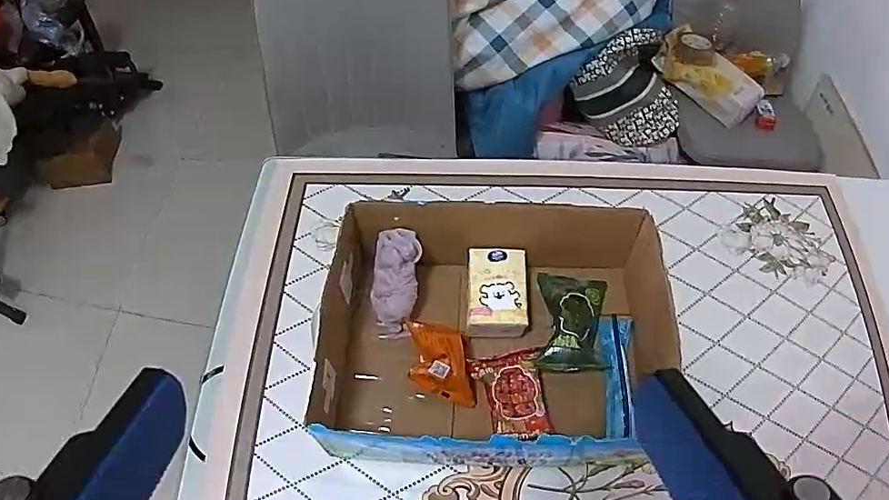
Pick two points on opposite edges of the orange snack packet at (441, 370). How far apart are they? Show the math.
Physical size ≈ 7.6 cm
Edges: (438, 323), (443, 398)
Apparent size = √((443 − 438)² + (398 − 323)²) = 75 px
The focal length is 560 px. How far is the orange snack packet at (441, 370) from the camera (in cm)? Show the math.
Depth = focal length × physical size / apparent size = 560 × 7.6 / 75 = 56.7 cm
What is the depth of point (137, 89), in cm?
198.8
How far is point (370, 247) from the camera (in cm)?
64.4
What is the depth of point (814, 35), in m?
1.14
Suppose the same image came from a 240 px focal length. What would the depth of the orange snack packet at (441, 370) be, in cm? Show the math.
Depth = focal length × physical size / apparent size = 240 × 7.6 / 75 = 24.3 cm
